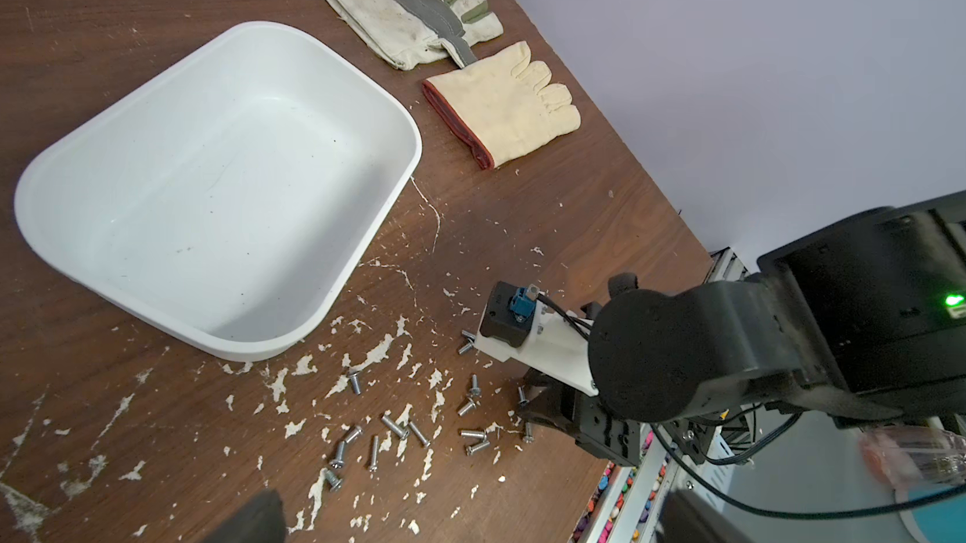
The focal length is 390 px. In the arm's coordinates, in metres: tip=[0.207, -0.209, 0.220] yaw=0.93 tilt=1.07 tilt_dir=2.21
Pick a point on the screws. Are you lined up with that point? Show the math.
Screws: pixel (394, 425)
Spot straight below the gripper: (319, 522)
Offset right in the image ~ 0.042 m
Offset up in the image ~ 0.060 m
Image right, in the arm's axes = (cos(yaw), sin(yaw)) = (cos(0.93), sin(0.93)) = (0.598, 0.802)
Image up, in the arm's axes = (-sin(yaw), cos(yaw)) = (-0.802, 0.598)
Move = offset right * image right + offset up * image up = 0.042 * (0.598, 0.802) + 0.060 * (-0.802, 0.598) = (-0.023, 0.070) m
Target = tip + move = (0.207, -0.209) + (-0.023, 0.070) = (0.184, -0.139) m
Length of the move = sqrt((-0.023)**2 + 0.070**2) = 0.074 m
Lined up (within 0.02 m)? 0.074 >= 0.02, so no
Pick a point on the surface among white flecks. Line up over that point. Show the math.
Surface among white flecks: pixel (370, 360)
Spot straight below the gripper: (319, 522)
Offset right in the image ~ 0.019 m
Offset up in the image ~ 0.105 m
Image right, in the arm's axes = (cos(yaw), sin(yaw)) = (cos(0.93), sin(0.93)) = (0.598, 0.802)
Image up, in the arm's axes = (-sin(yaw), cos(yaw)) = (-0.802, 0.598)
Move = offset right * image right + offset up * image up = 0.019 * (0.598, 0.802) + 0.105 * (-0.802, 0.598) = (-0.073, 0.078) m
Target = tip + move = (0.207, -0.209) + (-0.073, 0.078) = (0.134, -0.131) m
Length of the move = sqrt((-0.073)**2 + 0.078**2) = 0.107 m
Lined up before moving (within 0.02 m)? 0.107 >= 0.02, so no
